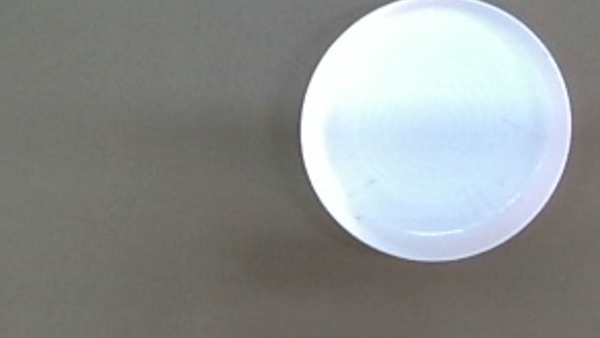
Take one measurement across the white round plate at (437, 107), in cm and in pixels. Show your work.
True size ≈ 18.5 cm
Edge pixels: (302, 129), (570, 129)
Size in the image = 570 − 302 = 268 px
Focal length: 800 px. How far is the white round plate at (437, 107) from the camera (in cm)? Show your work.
Distance = focal length × true size ÷ size in the image = 800 × 18.5 ÷ 268 = 55.2 cm
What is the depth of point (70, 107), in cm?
55.2
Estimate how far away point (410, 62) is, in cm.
54.6
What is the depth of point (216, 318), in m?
0.586
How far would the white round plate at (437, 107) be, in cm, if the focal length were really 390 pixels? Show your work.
Distance = focal length × true size ÷ size in the image = 390 × 18.5 ÷ 268 = 26.9 cm
